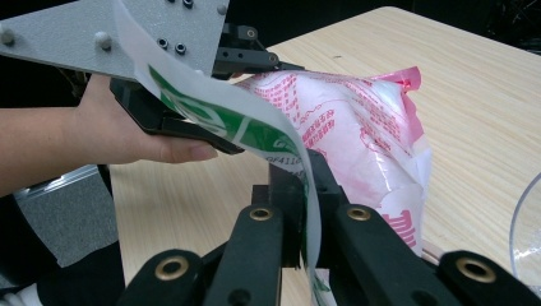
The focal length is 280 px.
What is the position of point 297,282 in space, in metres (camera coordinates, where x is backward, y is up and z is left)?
(-0.224, -0.105, -0.023)

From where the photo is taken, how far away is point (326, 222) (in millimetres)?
76

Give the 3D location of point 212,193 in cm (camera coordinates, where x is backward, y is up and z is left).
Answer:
(-30.0, -4.4, 6.2)

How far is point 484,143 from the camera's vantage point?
29.9cm

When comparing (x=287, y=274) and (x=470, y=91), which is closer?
(x=287, y=274)

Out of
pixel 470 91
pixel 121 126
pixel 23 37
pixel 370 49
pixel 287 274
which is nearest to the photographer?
pixel 23 37

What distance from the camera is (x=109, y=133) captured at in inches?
7.29

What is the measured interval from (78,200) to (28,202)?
0.239 m

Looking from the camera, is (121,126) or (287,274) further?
(287,274)

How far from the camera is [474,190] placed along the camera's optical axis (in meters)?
0.262

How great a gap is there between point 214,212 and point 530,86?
423 mm

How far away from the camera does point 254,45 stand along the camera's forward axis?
201 millimetres

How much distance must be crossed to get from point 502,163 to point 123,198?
403mm

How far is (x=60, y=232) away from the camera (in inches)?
43.10

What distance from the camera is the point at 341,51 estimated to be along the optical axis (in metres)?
0.472

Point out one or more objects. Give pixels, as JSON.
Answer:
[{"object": "bag", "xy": [356, 139]}]

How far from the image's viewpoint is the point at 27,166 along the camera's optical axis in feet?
0.754

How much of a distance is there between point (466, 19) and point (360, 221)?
1.678 metres
